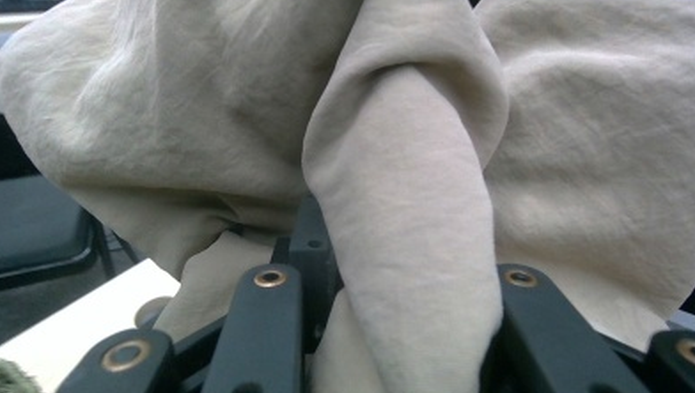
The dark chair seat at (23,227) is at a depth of 82.6 cm.
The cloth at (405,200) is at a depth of 7.0 cm.
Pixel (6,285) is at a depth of 76.5 cm.
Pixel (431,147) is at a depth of 7.2 cm.
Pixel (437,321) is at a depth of 6.4 cm.
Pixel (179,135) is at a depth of 11.2 cm.
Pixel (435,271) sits 6.6 cm from the camera.
